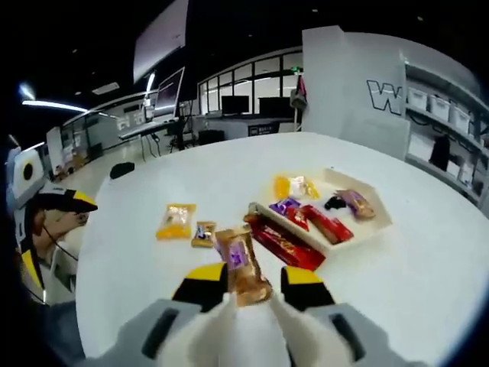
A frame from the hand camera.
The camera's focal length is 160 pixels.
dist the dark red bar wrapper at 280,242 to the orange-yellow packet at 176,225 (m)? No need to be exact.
The distance is about 0.13 m.
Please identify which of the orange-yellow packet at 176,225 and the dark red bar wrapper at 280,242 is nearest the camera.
Closer: the dark red bar wrapper
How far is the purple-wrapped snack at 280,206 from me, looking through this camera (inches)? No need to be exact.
The depth is 9 in.
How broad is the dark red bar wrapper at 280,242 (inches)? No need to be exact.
My estimate is 1 in.
